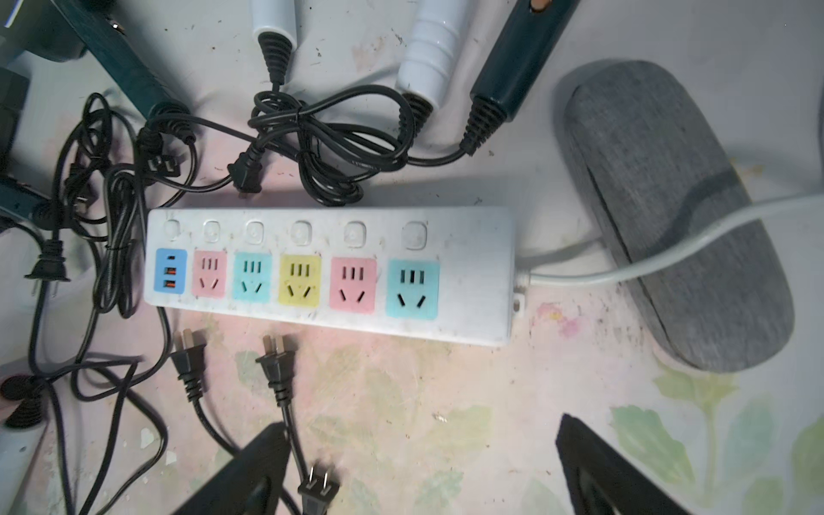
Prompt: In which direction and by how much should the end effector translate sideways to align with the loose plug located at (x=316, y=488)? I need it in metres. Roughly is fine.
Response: 0.08 metres to the left.

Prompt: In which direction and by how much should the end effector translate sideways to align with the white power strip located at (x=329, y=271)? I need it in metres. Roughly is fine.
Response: 0.06 metres to the left.

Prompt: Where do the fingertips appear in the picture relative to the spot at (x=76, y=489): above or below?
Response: Above.

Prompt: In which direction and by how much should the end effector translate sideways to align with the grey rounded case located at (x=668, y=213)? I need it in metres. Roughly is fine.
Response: 0.12 metres to the right.

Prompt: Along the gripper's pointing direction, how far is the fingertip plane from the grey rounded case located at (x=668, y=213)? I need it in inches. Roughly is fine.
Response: About 3 inches.

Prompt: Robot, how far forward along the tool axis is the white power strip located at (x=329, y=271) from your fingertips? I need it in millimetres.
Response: About 114 millimetres.

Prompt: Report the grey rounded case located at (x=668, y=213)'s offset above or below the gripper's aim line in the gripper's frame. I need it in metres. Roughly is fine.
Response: 0.05 metres up.

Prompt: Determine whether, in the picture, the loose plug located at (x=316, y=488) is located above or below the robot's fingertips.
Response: Below.

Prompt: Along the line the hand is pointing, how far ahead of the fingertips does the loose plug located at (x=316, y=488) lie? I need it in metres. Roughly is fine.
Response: About 0.07 metres.

